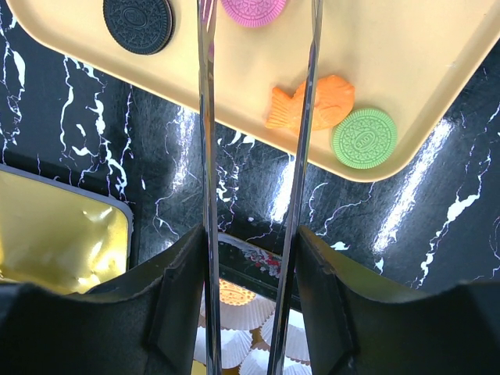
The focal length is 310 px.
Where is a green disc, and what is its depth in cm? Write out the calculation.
Location: (363, 141)
Edge pixels: (342, 162), (388, 116)
Size in pixels = sqrt((388 - 342)^2 + (162 - 116)^2) = 65 px
Physical size: about 4.4 cm
Distance from the camera = focal length * physical size / size in pixels = 310 * 4.4 / 65 = 21.0 cm
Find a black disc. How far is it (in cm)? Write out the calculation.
Location: (139, 23)
Edge pixels: (107, 27), (173, 27)
Size in pixels = 173 - 107 = 66 px
Physical size: about 4.7 cm
Distance from the camera = focal length * physical size / size in pixels = 310 * 4.7 / 66 = 22.1 cm
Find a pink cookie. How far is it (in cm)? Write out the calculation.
Location: (251, 13)
Edge pixels: (228, 13), (280, 13)
Size in pixels = 280 - 228 = 52 px
Physical size: about 3.4 cm
Distance from the camera = focal length * physical size / size in pixels = 310 * 3.4 / 52 = 20.3 cm
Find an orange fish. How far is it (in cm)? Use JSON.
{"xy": [333, 101], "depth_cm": 20.1}
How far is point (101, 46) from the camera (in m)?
0.224
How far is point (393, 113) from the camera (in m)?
0.214
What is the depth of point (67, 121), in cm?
26.0
